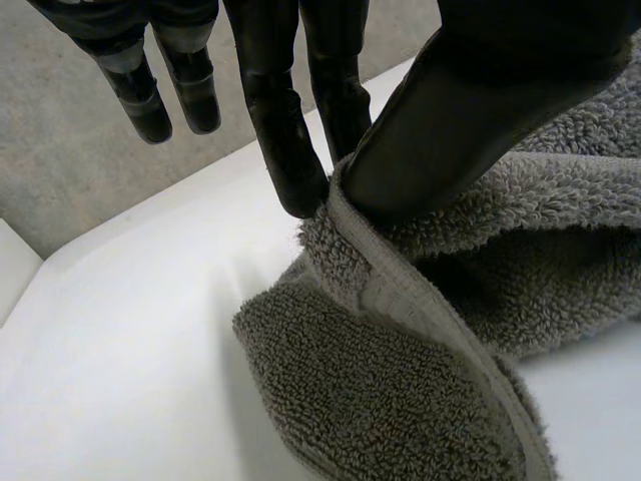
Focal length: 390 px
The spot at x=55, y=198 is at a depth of 58.2 cm.
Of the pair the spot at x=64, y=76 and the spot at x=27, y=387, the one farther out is the spot at x=64, y=76.
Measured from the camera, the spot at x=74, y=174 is 57.8 cm away.
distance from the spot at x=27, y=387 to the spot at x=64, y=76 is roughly 41.3 cm
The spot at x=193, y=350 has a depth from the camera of 29.7 cm.
